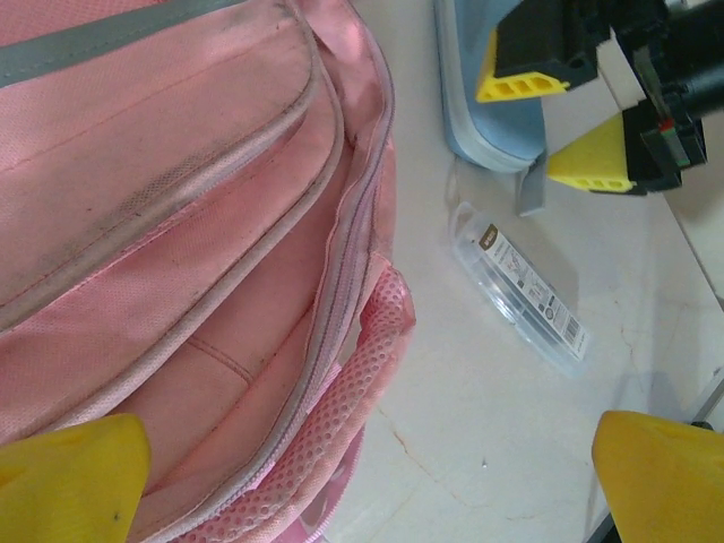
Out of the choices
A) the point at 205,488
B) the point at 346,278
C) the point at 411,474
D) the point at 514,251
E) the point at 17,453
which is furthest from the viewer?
the point at 514,251

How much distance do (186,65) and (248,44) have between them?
0.089 feet

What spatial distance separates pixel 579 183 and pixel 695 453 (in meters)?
0.29

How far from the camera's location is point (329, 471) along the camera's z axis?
147 millimetres

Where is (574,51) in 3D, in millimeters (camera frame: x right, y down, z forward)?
(101, -104, 209)

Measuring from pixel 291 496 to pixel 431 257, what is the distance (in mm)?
179

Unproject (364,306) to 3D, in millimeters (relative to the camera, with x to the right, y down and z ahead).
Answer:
(1, 13, 168)

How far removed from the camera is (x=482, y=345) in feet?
0.93

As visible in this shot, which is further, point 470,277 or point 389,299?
point 470,277

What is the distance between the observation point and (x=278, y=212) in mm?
158

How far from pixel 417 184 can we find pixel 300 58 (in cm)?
14.2

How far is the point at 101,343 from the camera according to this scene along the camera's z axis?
0.395ft

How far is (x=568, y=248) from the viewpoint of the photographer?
363 millimetres

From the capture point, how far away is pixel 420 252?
0.920ft

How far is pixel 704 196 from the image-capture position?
1.665ft

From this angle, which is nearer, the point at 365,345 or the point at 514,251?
the point at 365,345

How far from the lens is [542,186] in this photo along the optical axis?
337 millimetres

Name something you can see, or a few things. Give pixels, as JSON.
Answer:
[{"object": "clear plastic pen pack", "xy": [520, 289]}]
